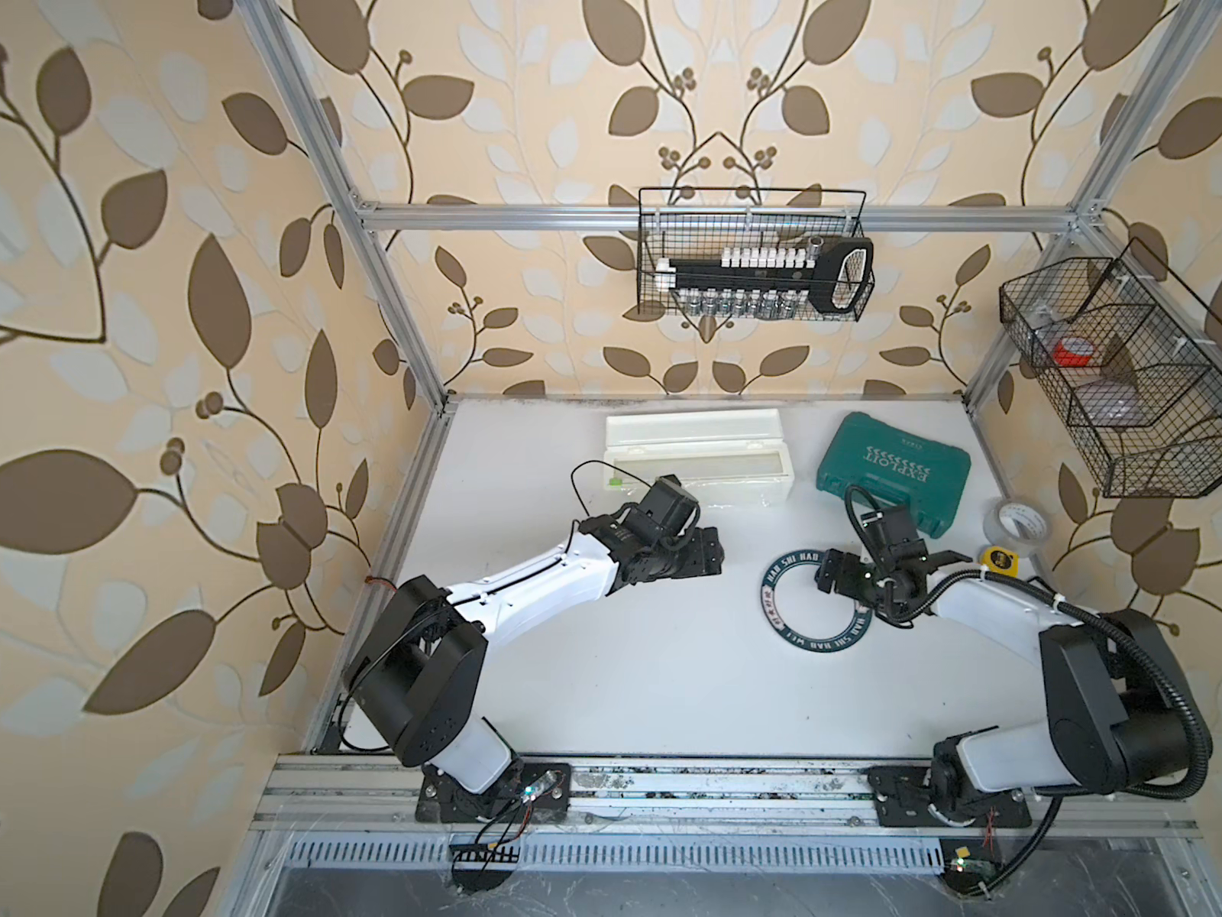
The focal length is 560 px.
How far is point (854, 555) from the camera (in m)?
0.851
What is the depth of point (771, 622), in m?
0.896
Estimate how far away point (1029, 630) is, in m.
0.509
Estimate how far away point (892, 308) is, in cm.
109.0
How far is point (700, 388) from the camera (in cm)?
125.6
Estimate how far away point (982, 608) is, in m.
0.572
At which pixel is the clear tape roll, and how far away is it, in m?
(1010, 525), 1.030 m
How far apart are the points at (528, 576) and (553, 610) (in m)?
0.050
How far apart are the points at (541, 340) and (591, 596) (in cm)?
70.2
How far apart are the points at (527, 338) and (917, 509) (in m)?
0.815
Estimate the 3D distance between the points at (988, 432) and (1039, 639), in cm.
88.1
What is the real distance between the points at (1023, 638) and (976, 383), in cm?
83.4
